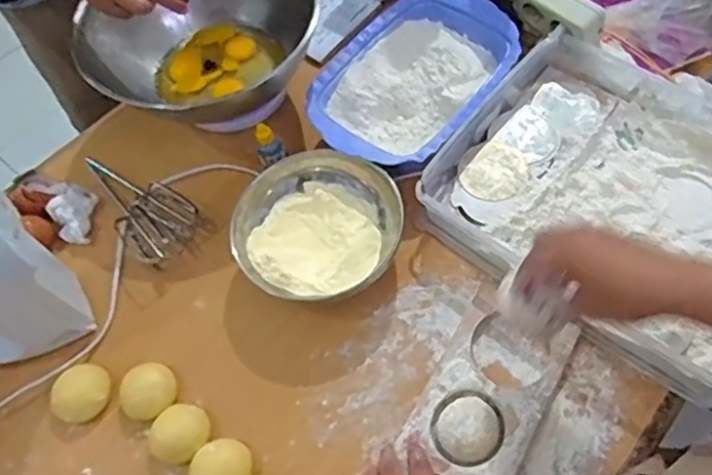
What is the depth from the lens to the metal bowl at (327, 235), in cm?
65.4
